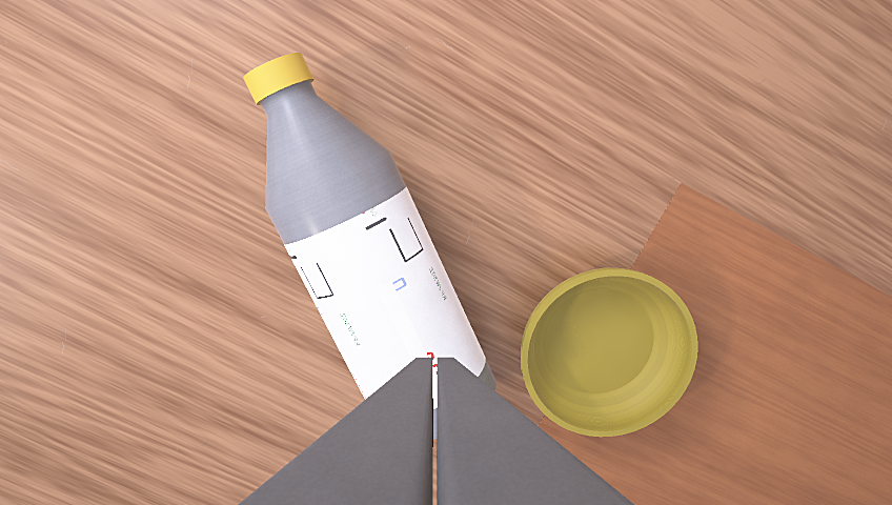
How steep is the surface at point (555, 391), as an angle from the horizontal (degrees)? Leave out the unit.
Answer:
40
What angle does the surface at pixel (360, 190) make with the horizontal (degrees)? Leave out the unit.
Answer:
28
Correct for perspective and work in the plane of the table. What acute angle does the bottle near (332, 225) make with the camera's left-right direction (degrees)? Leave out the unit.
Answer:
66
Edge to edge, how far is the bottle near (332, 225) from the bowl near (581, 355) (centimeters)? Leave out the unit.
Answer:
1.6
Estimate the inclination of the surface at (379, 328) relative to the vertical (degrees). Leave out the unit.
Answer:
84
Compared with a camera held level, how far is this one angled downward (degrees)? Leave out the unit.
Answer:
77
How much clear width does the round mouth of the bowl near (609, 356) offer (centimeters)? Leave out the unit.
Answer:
9.2
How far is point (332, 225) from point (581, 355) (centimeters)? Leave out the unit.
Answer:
17.1
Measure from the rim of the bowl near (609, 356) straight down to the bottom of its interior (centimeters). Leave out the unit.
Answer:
2.0
